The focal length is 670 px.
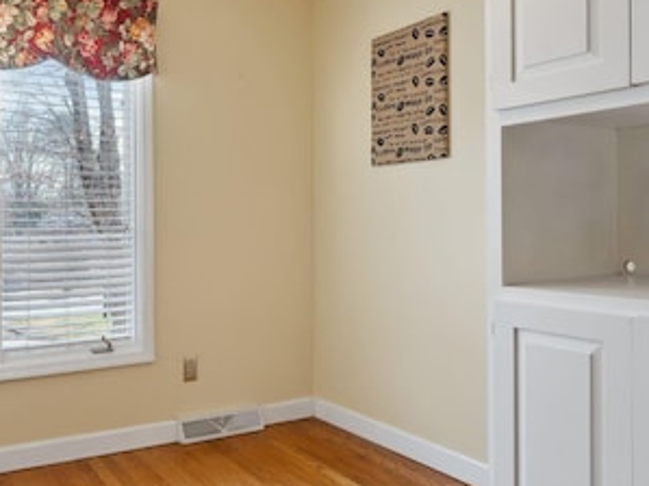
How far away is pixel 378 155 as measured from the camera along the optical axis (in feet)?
11.6

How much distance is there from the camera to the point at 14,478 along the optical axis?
2953 millimetres

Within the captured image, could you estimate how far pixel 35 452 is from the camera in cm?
309

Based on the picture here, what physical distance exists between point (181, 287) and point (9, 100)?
1277 mm

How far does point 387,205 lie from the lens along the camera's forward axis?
353cm

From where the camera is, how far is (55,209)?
315cm

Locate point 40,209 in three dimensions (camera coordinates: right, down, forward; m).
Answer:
(-1.38, -0.16, 3.10)

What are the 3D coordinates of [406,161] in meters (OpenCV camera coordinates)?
(0.39, -0.40, 3.38)

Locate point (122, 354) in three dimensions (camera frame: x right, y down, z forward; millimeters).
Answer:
(-1043, 572, 3351)

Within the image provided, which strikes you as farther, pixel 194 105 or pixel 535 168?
pixel 194 105

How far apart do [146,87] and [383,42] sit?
1.24 metres

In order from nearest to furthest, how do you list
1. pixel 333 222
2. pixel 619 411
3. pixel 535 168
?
pixel 619 411 → pixel 535 168 → pixel 333 222

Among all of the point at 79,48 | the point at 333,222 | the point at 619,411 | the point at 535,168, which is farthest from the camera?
the point at 333,222

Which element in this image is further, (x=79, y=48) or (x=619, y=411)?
(x=79, y=48)

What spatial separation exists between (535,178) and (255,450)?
6.73ft

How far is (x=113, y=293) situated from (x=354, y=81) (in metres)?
1.73

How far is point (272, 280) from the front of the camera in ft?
12.7

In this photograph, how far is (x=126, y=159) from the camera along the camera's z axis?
132 inches

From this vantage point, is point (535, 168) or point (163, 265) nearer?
point (535, 168)

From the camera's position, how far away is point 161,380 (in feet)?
11.4

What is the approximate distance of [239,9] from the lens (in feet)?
12.1

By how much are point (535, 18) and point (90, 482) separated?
2.57 meters

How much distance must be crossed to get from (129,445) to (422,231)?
1825 mm
